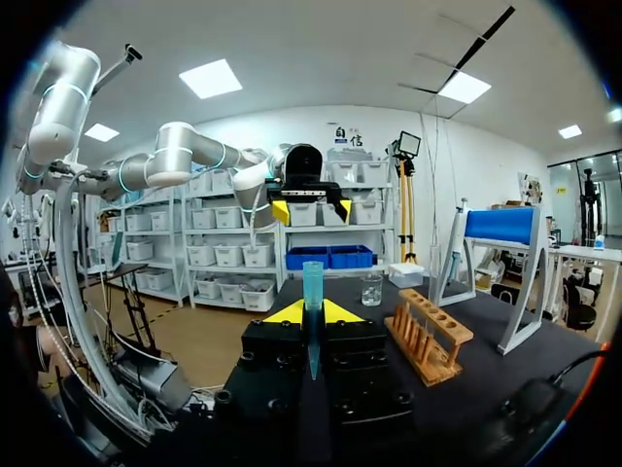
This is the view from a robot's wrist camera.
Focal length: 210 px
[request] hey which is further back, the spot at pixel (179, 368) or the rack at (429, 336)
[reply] the spot at pixel (179, 368)
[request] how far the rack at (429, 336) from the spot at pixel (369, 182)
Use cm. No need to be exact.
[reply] 190 centimetres
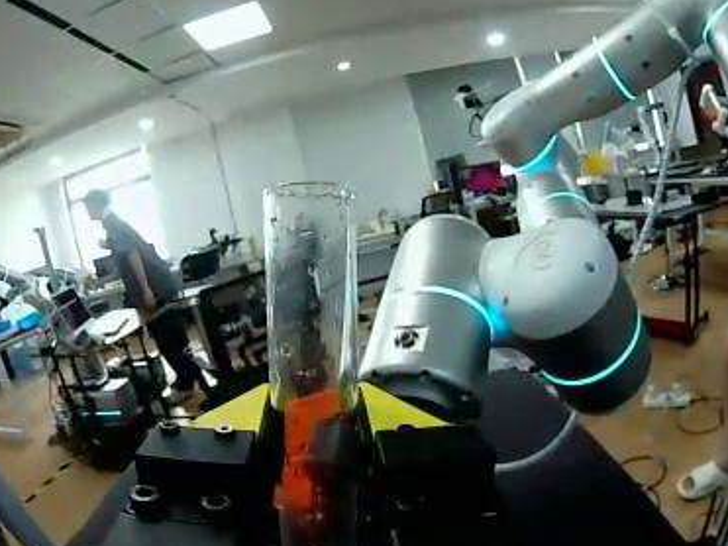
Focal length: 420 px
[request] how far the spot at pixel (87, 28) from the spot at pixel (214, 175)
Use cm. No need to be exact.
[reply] 304 centimetres
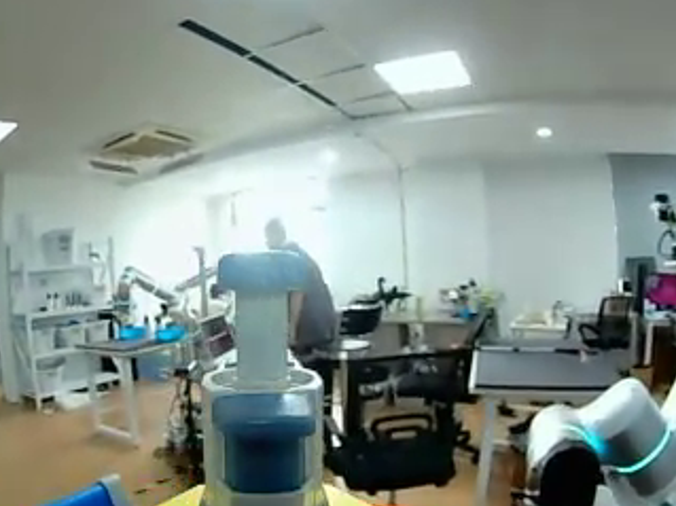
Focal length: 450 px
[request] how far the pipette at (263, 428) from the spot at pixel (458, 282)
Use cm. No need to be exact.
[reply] 525 centimetres
